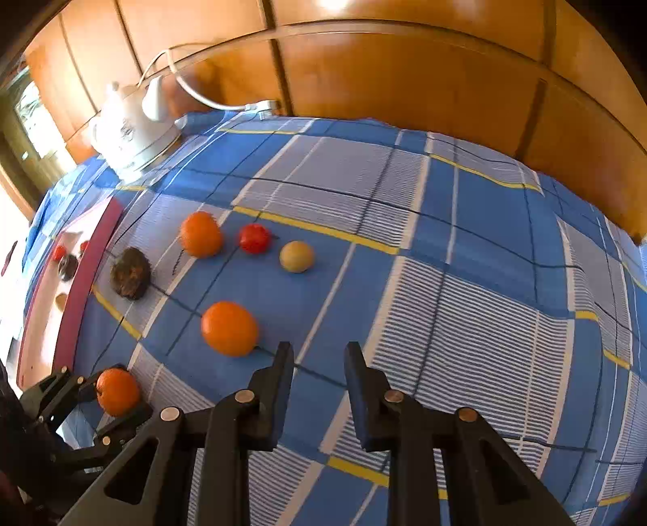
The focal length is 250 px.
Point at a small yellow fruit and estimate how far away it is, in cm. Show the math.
Pixel: (297, 254)
Edges: (279, 256), (314, 256)
Size in the image = 314 - 279 = 35 px
True size: about 2.6 cm
Depth = focal length * true size / size in the image = 250 * 2.6 / 35 = 18.6 cm
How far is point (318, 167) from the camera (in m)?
0.253
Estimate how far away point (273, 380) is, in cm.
8.8
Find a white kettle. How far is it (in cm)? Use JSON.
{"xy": [133, 128], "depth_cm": 25.8}
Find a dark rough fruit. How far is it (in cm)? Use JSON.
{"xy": [131, 269], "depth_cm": 18.2}
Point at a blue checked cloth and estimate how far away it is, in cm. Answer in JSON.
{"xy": [490, 291], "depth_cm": 16.2}
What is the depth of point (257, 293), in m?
0.185
